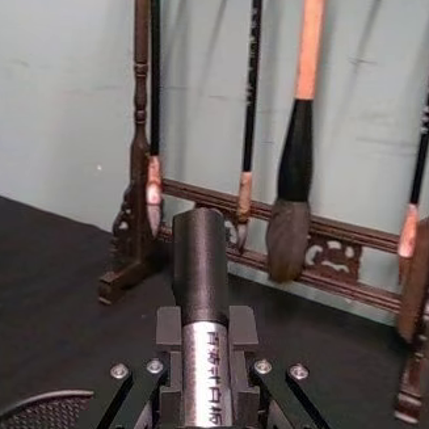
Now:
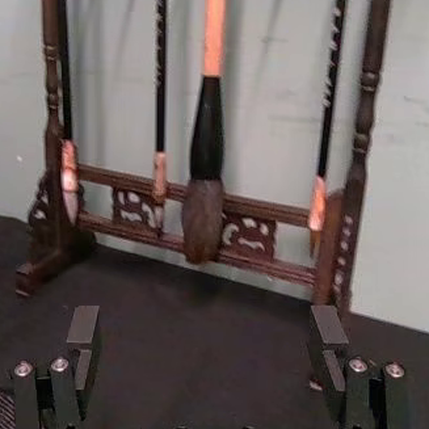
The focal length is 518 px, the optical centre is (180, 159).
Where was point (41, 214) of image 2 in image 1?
[124, 225]
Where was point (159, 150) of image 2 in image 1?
[246, 169]
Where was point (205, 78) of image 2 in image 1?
[297, 100]
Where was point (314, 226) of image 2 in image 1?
[404, 253]
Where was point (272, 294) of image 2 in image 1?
[351, 316]
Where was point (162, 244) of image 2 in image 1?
[243, 261]
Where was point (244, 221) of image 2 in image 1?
[329, 242]
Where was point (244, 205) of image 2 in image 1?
[330, 227]
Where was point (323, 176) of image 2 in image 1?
[416, 203]
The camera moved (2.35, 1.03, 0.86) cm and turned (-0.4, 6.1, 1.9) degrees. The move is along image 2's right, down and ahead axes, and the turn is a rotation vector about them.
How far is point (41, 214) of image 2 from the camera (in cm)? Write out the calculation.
Same point in image 1: (124, 225)
Lens distortion: small
Without the rotation = (124, 225) rotated by (0.4, -6.1, -1.9) degrees = (70, 225)
Shift in x = 70 − 41 = 29 px
Pixels from centre = 70 − 180 = -110 px
Depth = (focal length × move right − pixels from centre × move ahead) ÷ shift = (518 × 2.35 − (-110) × 0.86) ÷ 29 = (1217.3 − (-94.6)) ÷ 29 = 1311.9 ÷ 29 = 45.2 cm
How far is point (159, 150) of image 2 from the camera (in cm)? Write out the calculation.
Same point in image 1: (246, 169)
Lens distortion: small
Without the rotation = (246, 169) rotated by (0.4, -6.1, -1.9) degrees = (191, 164)
Shift in x = 191 − 159 = 32 px
Pixels from centre = 191 − 180 = 11 px
Depth = (focal length × move right − pixels from centre × move ahead) ÷ shift = (518 × 2.35 − 11 × 0.86) ÷ 32 = (1217.3 − 9.46) ÷ 32 = 1207.84 ÷ 32 = 37.7 cm
